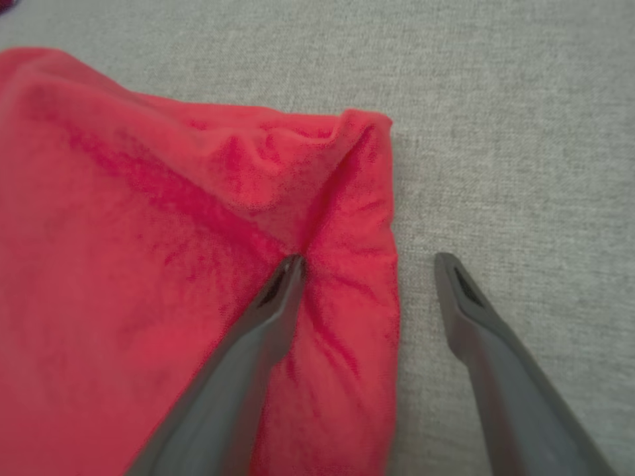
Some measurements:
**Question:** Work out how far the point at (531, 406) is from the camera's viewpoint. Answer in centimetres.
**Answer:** Approximately 5.6 cm.

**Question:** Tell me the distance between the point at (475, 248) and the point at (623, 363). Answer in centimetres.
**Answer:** Looks like 4.7 cm.

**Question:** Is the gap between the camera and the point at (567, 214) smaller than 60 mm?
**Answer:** No

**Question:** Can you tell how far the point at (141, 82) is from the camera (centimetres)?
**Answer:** Approximately 17.0 cm.

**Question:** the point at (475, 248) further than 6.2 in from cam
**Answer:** No

